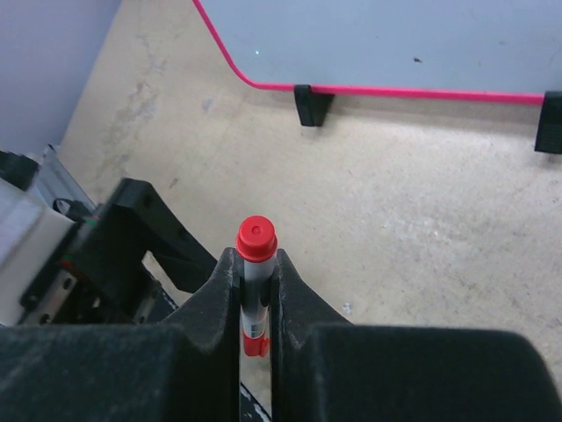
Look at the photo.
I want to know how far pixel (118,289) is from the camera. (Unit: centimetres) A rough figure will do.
Looks like 21 centimetres.

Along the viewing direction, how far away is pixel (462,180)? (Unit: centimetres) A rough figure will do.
The camera is 22 centimetres from pixel (462,180).

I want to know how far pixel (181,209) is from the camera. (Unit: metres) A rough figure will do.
Looks like 0.38 metres.

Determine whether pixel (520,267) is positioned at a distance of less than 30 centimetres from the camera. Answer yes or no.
Yes.

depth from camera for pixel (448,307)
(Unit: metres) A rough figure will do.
Maybe 0.21 metres.

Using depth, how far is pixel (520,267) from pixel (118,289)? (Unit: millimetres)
Somewhere around 216 millimetres.

